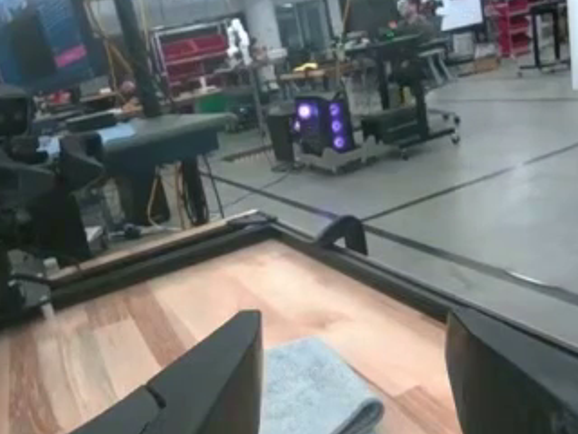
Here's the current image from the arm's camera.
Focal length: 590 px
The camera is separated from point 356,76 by 5.0 m.
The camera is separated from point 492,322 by 0.1 m.
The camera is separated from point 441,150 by 4.7 m.
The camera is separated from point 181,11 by 5.5 m.
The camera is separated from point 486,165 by 4.1 m.
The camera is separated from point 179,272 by 0.8 m.
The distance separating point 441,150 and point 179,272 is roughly 4.2 m.
